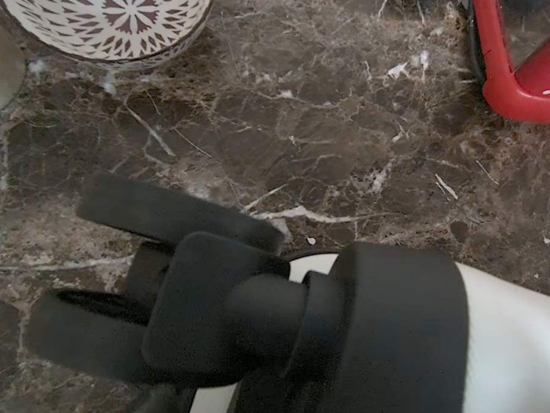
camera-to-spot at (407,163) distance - 12.3 inches
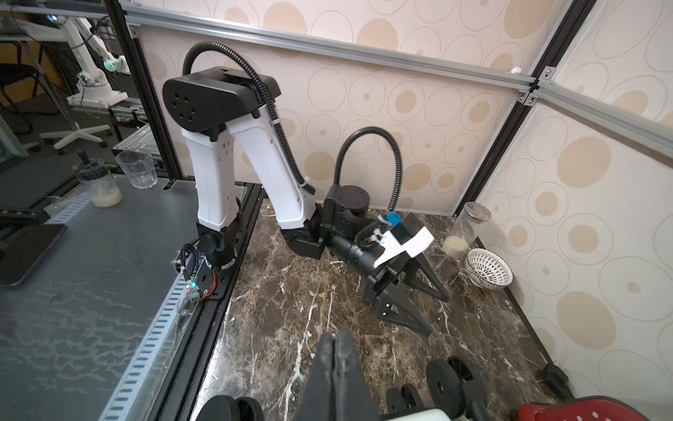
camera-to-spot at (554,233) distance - 22.5 inches
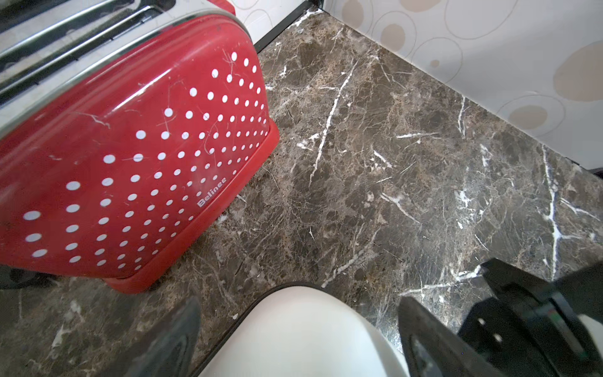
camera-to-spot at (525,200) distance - 14.3 inches
